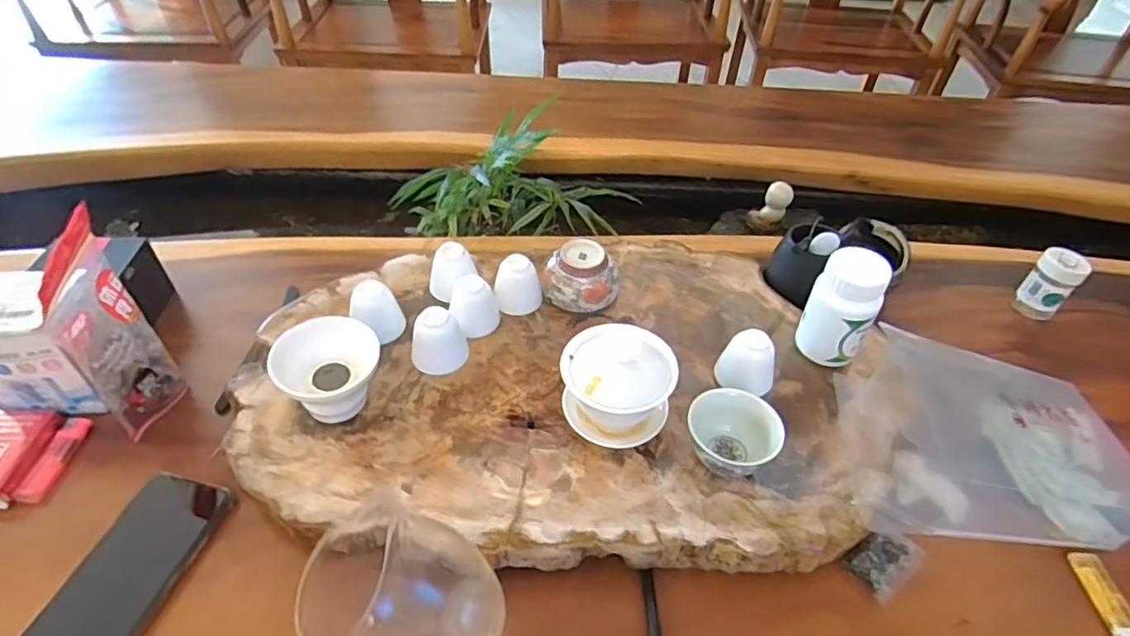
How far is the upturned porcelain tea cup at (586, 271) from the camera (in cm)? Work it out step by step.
Edge pixels: (545, 275), (619, 275)
True size ≈ 7.8 cm
Size in the image = 619 − 545 = 74 px
Focal length ≈ 590 px
Depth = focal length × true size / size in the image = 590 × 7.8 / 74 = 62.2 cm
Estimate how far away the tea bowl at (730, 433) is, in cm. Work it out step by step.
Edge pixels: (687, 428), (785, 429)
True size ≈ 7.9 cm
Size in the image = √((785 − 687)² + (429 − 428)²) = 98 px
Depth = focal length × true size / size in the image = 590 × 7.9 / 98 = 47.6 cm
